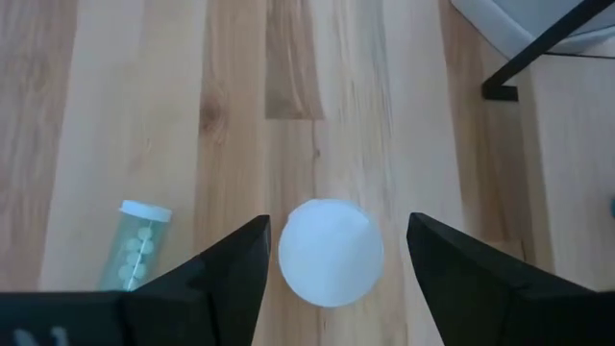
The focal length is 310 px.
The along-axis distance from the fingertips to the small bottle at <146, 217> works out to 5.6 cm.
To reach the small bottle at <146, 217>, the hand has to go left.
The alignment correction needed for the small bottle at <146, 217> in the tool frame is 10.2 cm left and 2.7 cm down.
